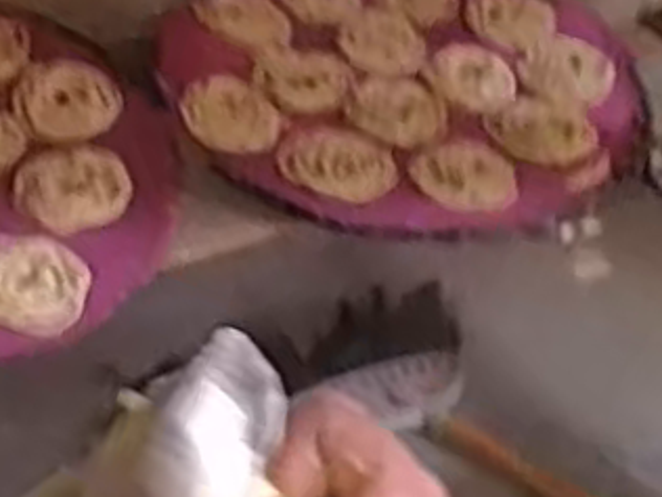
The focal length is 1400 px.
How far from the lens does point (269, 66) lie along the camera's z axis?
1.032 meters

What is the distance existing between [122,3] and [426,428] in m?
0.475

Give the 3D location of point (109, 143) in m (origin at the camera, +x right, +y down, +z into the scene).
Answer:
(-0.147, -0.070, 0.941)

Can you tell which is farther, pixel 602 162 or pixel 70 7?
pixel 70 7

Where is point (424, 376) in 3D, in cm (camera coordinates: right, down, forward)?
(8.9, 12.1, 133.5)

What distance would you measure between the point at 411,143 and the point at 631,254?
0.633 m

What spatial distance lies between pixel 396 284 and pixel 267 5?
473 millimetres

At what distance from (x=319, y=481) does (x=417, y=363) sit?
1.079 m

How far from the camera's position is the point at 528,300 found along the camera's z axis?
144.0 cm

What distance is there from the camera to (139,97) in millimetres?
979

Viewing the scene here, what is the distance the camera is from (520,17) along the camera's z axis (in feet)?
3.694

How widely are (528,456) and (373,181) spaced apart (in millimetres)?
417

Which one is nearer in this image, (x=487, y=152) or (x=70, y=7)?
(x=487, y=152)

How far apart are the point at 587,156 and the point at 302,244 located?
497 millimetres

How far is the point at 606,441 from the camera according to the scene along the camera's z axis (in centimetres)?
129.1

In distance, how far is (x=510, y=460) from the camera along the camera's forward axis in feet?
3.965

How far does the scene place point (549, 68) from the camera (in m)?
1.067

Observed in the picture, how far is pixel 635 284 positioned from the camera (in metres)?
1.494

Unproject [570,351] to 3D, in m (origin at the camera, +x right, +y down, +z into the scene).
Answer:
(0.237, 0.101, 1.384)

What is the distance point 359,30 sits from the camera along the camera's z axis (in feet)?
3.587
